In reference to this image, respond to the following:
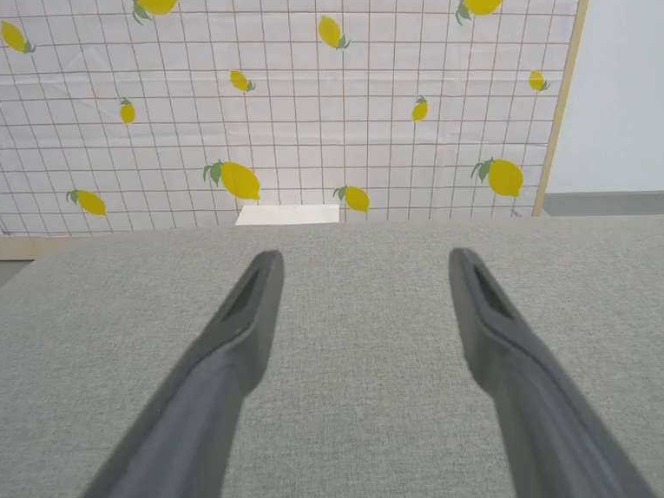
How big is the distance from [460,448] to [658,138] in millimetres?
1078

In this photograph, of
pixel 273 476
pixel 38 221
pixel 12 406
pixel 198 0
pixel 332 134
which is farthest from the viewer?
pixel 38 221

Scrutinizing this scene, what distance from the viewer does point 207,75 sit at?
0.746 meters

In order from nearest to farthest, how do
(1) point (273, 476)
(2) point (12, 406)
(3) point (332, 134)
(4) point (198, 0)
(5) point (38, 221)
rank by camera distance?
(1) point (273, 476) < (2) point (12, 406) < (4) point (198, 0) < (3) point (332, 134) < (5) point (38, 221)

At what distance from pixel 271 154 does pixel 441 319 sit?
2.009 feet

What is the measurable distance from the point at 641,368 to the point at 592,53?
2.772 ft

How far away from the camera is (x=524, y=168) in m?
0.829

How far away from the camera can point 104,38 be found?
2.344 feet

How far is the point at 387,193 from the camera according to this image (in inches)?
34.01

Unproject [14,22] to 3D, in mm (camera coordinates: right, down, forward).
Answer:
(-530, -379, 699)

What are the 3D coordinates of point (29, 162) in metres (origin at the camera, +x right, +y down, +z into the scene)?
(-0.588, -0.168, 0.833)

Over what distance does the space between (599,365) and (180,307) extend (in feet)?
0.922

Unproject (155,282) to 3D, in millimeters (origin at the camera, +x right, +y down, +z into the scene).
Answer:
(-140, 26, 344)

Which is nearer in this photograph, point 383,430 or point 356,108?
point 383,430

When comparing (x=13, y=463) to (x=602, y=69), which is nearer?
(x=13, y=463)

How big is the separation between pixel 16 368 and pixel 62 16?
0.669 m

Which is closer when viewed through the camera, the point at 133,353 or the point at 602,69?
the point at 133,353

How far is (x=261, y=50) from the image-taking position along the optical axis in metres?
0.723

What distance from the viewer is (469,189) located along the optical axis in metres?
0.856

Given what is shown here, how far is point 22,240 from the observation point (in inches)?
36.45

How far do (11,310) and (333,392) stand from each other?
0.268 metres

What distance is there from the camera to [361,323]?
0.288 meters

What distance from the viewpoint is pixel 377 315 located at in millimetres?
294
